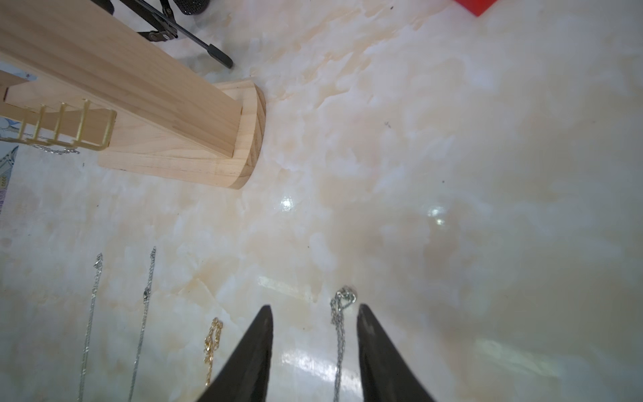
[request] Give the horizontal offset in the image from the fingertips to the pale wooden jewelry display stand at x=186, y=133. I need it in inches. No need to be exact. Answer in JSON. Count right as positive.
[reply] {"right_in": -3}
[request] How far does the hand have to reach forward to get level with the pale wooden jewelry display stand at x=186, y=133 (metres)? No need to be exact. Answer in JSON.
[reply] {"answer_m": 0.08}
